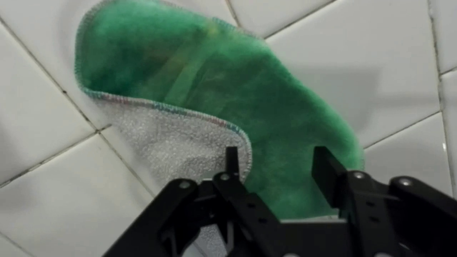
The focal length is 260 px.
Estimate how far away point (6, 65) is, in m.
0.151
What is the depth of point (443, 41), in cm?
17.8
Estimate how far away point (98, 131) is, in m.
0.174
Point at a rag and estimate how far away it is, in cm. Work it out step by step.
Pixel: (214, 75)
Edges: (74, 65), (362, 158)
Apparent size = sqrt((362 - 74)**2 + (158 - 65)**2) = 303 px
Real size ~ 19.4 cm
Distance = focal length * real size / apparent size = 260 * 19.4 / 303 = 16.6 cm
